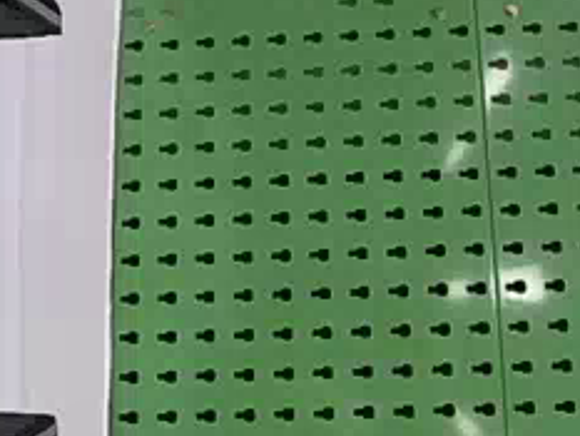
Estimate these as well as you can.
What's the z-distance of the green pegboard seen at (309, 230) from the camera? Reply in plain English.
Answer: Looking through the camera, the green pegboard seen at (309, 230) is about 27.8 in away.
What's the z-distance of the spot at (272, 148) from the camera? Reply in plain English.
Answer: Looking through the camera, the spot at (272, 148) is about 28.6 in away.
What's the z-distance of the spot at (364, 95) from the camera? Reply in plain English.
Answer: Looking through the camera, the spot at (364, 95) is about 28.7 in away.
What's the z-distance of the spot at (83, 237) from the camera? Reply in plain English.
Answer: Looking through the camera, the spot at (83, 237) is about 25.9 in away.
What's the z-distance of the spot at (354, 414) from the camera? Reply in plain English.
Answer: Looking through the camera, the spot at (354, 414) is about 26.2 in away.
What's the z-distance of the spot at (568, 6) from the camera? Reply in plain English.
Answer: Looking through the camera, the spot at (568, 6) is about 28.7 in away.
